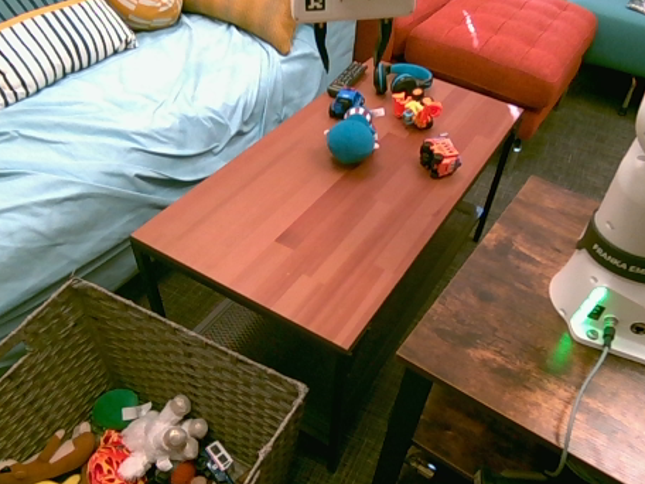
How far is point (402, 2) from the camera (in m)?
0.88
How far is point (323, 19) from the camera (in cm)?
88.2
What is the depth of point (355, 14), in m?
0.89
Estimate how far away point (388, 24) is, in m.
0.92
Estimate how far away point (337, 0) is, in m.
0.86
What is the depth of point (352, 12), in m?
0.88
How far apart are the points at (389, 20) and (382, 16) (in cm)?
1.5
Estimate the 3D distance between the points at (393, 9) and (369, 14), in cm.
3.9
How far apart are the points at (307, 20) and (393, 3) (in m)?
0.14
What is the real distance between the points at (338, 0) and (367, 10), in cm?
5.0
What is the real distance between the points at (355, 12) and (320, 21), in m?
0.06
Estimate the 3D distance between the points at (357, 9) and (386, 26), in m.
0.07
